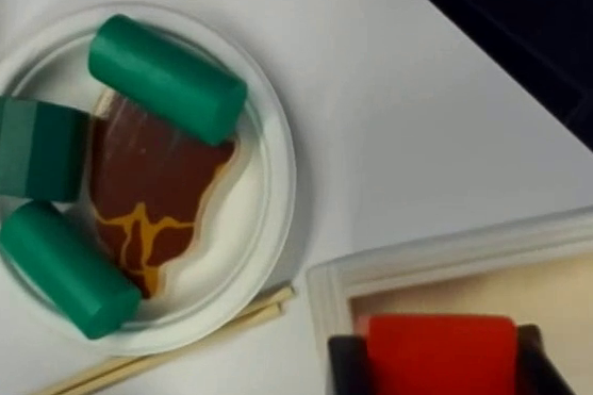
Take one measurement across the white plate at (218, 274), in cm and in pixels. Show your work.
Real size ≈ 14.6 cm
Edges: (26, 304), (237, 46)
Apparent size = √((237 − 26)² + (304 − 46)²) = 333 px
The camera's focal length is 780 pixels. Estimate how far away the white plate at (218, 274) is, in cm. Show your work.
Depth = focal length × real size / apparent size = 780 × 14.6 / 333 = 34.2 cm
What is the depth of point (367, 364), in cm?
15.2
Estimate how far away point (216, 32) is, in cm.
32.8
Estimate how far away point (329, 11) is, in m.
0.334
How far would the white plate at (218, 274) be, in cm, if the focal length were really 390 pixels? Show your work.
Depth = focal length × real size / apparent size = 390 × 14.6 / 333 = 17.1 cm
